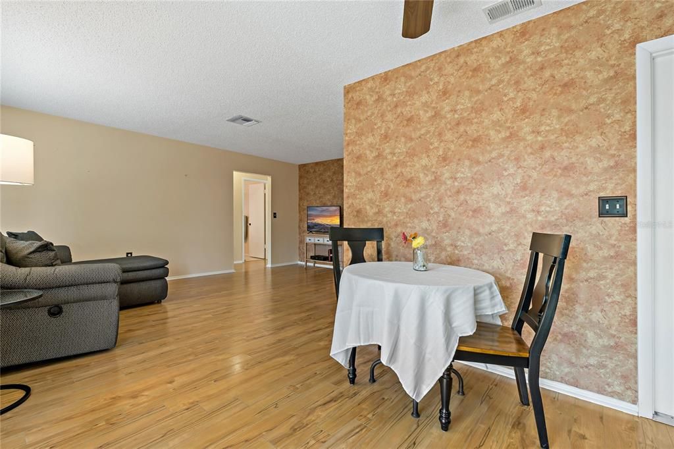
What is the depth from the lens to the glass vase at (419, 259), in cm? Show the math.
Opposite edges: (420, 246), (420, 271)
True size parallel to the image plane ≈ 16.8 cm
Size in the image = 271 − 246 = 25 px
Focal length ≈ 310 px
Distance from the camera = focal length × true size / size in the image = 310 × 16.8 / 25 = 208.3 cm
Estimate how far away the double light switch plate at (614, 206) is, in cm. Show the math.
Opposite edges: (598, 206), (627, 206)
True size parallel to the image plane ≈ 17.7 cm
Size in the image = 627 − 598 = 29 px
Distance from the camera = focal length × true size / size in the image = 310 × 17.7 / 29 = 189.2 cm
